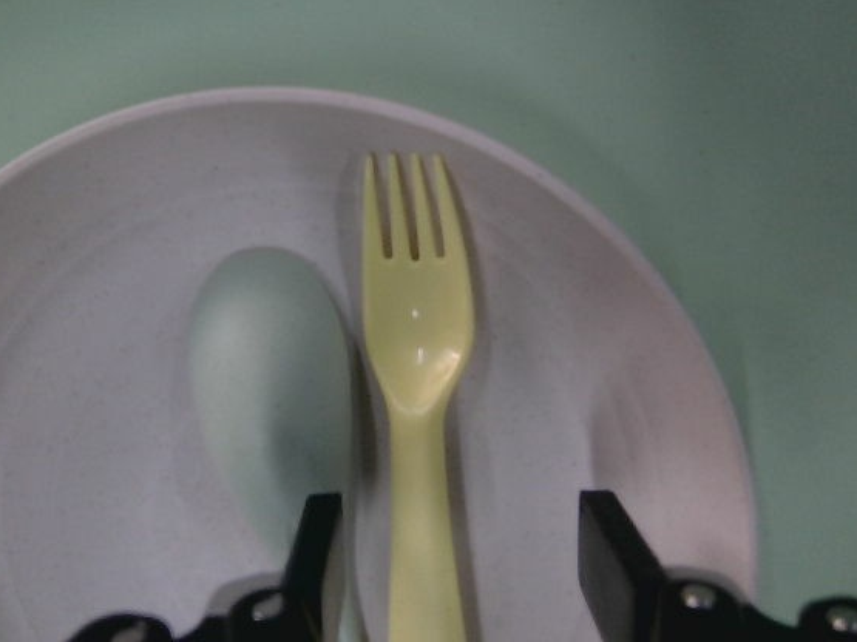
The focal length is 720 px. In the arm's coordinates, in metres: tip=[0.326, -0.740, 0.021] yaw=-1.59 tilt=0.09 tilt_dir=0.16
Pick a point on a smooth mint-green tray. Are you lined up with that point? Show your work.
Smooth mint-green tray: at (681, 70)
Going straight down, the gripper lands at: (458, 525)
Error right in the picture: about 0.054 m
Error up in the picture: about 0.103 m
Picture right, in the arm's axes = (cos(yaw), sin(yaw)) = (cos(-1.59), sin(-1.59)) = (-0.019, -1.000)
Picture up, in the arm's axes = (-sin(yaw), cos(yaw)) = (1.000, -0.019)
Move = error right * picture right + error up * picture up = 0.054 * (-0.019, -1.000) + 0.103 * (1.000, -0.019) = (0.102, -0.056) m
Goal = tip + move = (0.326, -0.740) + (0.102, -0.056) = (0.428, -0.796) m
Length of the move = sqrt(0.102^2 + (-0.056)^2) = 0.116 m
Lined up (within 0.02 m)? 0.116 >= 0.02, so no
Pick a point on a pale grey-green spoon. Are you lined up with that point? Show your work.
Pale grey-green spoon: at (272, 363)
Going straight down, the gripper lands at: (458, 525)
Error right in the picture: about -0.040 m
Error up in the picture: about 0.039 m
Picture right, in the arm's axes = (cos(yaw), sin(yaw)) = (cos(-1.59), sin(-1.59)) = (-0.019, -1.000)
Picture up, in the arm's axes = (-sin(yaw), cos(yaw)) = (1.000, -0.019)
Move = error right * picture right + error up * picture up = -0.040 * (-0.019, -1.000) + 0.039 * (1.000, -0.019) = (0.040, 0.039) m
Goal = tip + move = (0.326, -0.740) + (0.040, 0.039) = (0.366, -0.701) m
Length of the move = sqrt(0.040^2 + 0.039^2) = 0.056 m
Lined up (within 0.02 m)? 0.056 >= 0.02, so no
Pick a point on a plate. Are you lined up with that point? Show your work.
Plate: at (65, 409)
Going straight down, the gripper lands at: (458, 525)
Error right in the picture: about -0.091 m
Error up in the picture: about 0.028 m
Picture right, in the arm's axes = (cos(yaw), sin(yaw)) = (cos(-1.59), sin(-1.59)) = (-0.019, -1.000)
Picture up, in the arm's axes = (-sin(yaw), cos(yaw)) = (1.000, -0.019)
Move = error right * picture right + error up * picture up = -0.091 * (-0.019, -1.000) + 0.028 * (1.000, -0.019) = (0.030, 0.090) m
Goal = tip + move = (0.326, -0.740) + (0.030, 0.090) = (0.356, -0.650) m
Length of the move = sqrt(0.030^2 + 0.090^2) = 0.095 m
Lined up (within 0.02 m)? 0.095 >= 0.02, so no
